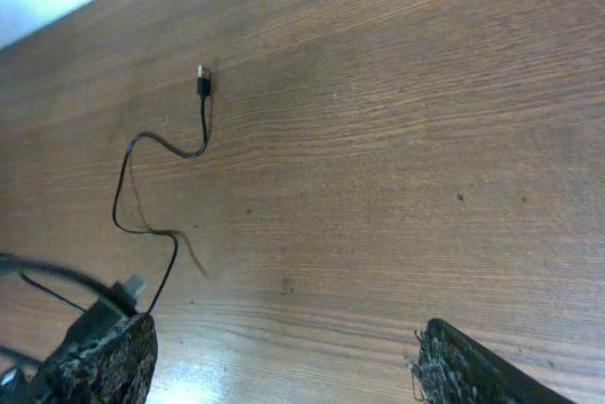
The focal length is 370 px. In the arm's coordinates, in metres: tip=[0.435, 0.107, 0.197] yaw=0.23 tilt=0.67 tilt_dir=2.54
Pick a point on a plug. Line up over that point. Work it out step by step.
Plug: pixel (204, 73)
Going straight down, the gripper lands at: (421, 260)
Offset right in the picture ≈ -0.214 m
Offset up in the picture ≈ 0.182 m
Picture right, in the arm's axes = (cos(yaw), sin(yaw)) = (cos(0.23), sin(0.23)) = (0.974, 0.228)
Picture up, in the arm's axes = (-sin(yaw), cos(yaw)) = (-0.228, 0.974)
Move = offset right × picture right + offset up × picture up = -0.214 × (0.974, 0.228) + 0.182 × (-0.228, 0.974) = (-0.250, 0.128) m
Target = tip + move = (0.435, 0.107) + (-0.250, 0.128) = (0.185, 0.235) m
Distance to move = √((-0.250)² + 0.128²) = 0.281 m
Lined up already (within 0.02 m)? 0.281 ≥ 0.02, so no
